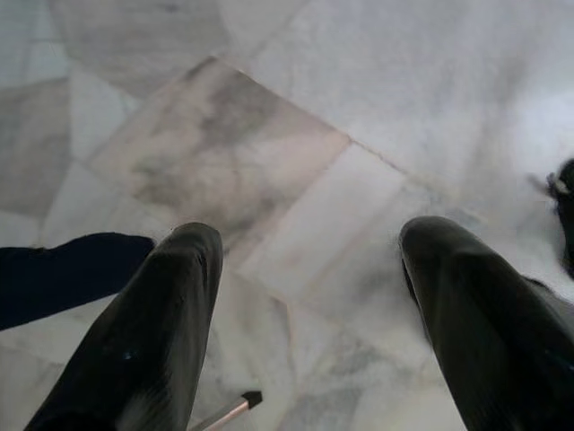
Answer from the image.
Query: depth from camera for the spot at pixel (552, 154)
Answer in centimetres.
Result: 57.0 cm
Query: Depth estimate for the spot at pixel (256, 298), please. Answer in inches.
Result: 27.0 in
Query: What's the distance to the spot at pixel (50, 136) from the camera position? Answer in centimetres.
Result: 84.2 cm
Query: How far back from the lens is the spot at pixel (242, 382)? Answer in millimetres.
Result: 714 mm
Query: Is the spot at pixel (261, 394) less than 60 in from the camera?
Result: yes
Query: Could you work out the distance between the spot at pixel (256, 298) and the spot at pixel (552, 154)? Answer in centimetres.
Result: 54.5 cm
